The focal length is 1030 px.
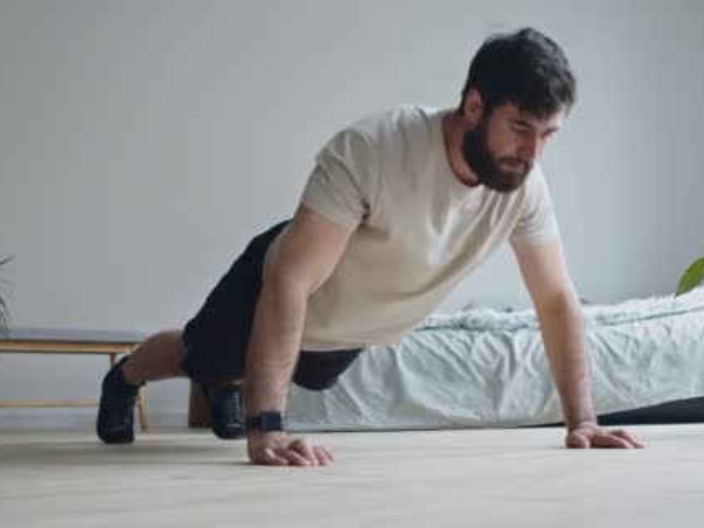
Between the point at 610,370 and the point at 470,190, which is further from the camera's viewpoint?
the point at 610,370

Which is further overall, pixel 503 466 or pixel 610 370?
pixel 610 370

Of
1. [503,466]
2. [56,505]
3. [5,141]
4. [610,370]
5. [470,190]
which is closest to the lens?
[56,505]

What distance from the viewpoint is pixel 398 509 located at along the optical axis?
0.97 m

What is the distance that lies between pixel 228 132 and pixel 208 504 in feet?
12.8

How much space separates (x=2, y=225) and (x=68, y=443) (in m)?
2.07

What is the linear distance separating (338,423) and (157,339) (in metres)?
1.24

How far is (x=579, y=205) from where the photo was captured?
512 centimetres

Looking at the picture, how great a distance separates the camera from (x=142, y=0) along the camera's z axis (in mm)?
4799

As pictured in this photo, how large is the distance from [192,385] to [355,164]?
2.86 m

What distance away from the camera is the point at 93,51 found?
4710 mm

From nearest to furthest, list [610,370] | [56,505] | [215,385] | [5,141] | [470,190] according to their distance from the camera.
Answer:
[56,505], [470,190], [215,385], [610,370], [5,141]

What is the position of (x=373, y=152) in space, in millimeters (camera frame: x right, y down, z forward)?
(37, -190, 1765)

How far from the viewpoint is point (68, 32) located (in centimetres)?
470

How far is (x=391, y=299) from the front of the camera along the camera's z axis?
2024 mm

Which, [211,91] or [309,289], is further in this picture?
[211,91]

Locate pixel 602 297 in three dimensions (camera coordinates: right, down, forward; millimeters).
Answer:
(1240, 167, 5062)

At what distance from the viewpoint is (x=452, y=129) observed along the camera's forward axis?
72.3 inches

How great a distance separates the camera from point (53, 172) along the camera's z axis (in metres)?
4.59

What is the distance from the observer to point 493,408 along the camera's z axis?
11.6ft

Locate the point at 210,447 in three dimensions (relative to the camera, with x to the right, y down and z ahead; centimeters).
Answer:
(-30, 39, 223)

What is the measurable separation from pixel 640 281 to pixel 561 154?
75 centimetres

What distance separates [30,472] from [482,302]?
357 centimetres
